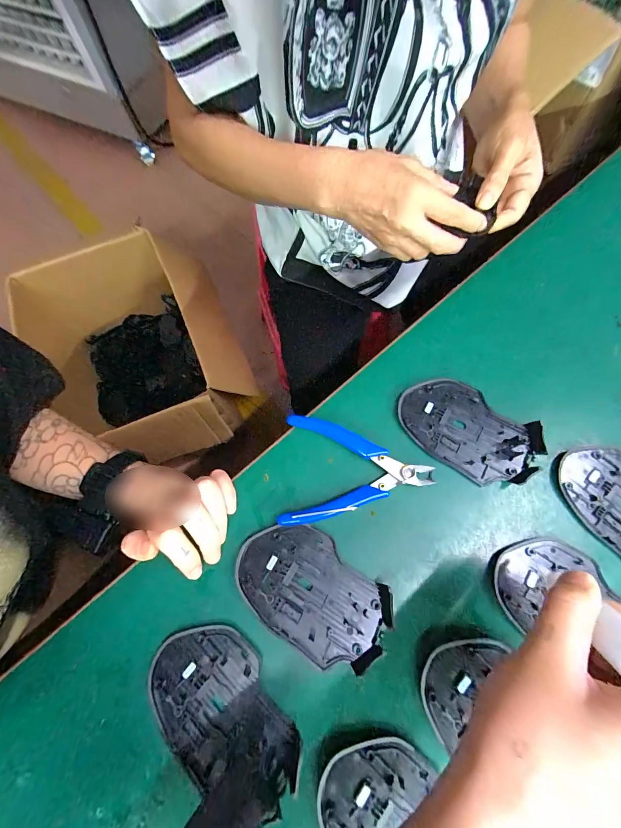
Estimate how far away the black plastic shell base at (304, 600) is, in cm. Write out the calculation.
Edges: (247, 538), (382, 655)
Real span ≈ 13.1 cm
Apparent span = √((382 − 247)² + (655 − 538)²) = 179 px
Focal length ≈ 320 px
Depth = focal length × real span / apparent span = 320 × 13.1 / 179 = 23.4 cm
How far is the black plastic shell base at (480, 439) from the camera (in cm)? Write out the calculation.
Edges: (397, 398), (538, 470)
Real span ≈ 13.6 cm
Apparent span = √((538 − 397)² + (470 − 398)²) = 158 px
Depth = focal length × real span / apparent span = 320 × 13.6 / 158 = 27.5 cm
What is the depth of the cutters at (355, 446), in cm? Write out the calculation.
Edges: (276, 522), (433, 467)
Real span ≈ 13.8 cm
Apparent span = √((433 − 276)² + (522 − 467)²) = 166 px
Depth = focal length × real span / apparent span = 320 × 13.8 / 166 = 26.6 cm
